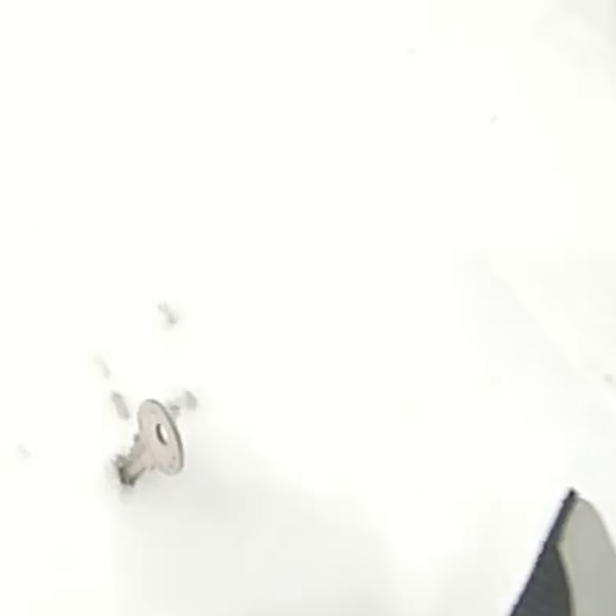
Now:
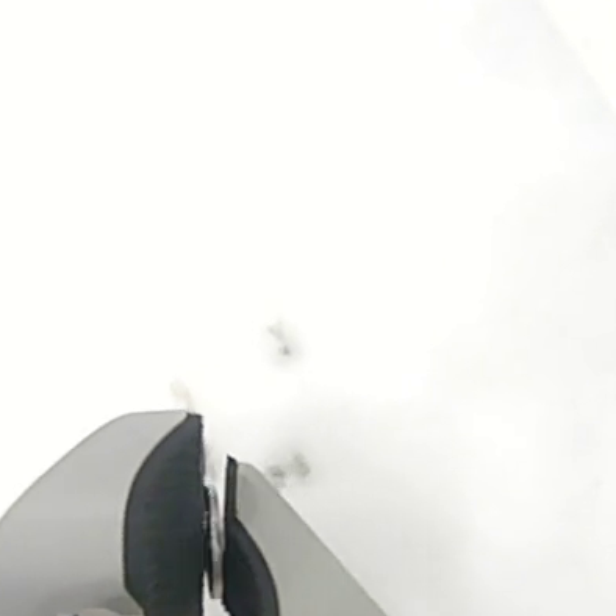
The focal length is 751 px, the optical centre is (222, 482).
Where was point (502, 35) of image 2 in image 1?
[302, 88]
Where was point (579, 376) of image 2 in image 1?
[374, 315]
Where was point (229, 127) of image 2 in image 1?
[112, 168]
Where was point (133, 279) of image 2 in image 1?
[49, 284]
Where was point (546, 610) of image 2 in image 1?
[368, 481]
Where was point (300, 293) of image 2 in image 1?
[174, 281]
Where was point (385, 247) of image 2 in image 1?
[232, 242]
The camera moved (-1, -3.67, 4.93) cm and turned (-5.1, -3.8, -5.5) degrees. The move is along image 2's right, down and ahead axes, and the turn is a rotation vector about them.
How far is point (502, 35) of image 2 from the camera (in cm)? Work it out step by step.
Same point in image 1: (302, 88)
Lens distortion: too large to triangulate
Depth ≈ 15.4 cm
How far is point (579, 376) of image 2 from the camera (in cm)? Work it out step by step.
Same point in image 1: (374, 315)
Lens distortion: small
With the camera's turn undone = (374, 315) rotated by (5.1, 3.8, 5.5) degrees = (450, 258)
Parallax in x = 450 - 579 = -129 px
Pixels from centre = 450 - 222 = 228 px
Depth = (focal length · move right - pixels from centre · move ahead) / parallax = (751 · (-1) - 228 · 4.93) / (-129) = (-751 - 1124.04) / (-129) = -1875.04 / (-129) = 14.5 cm
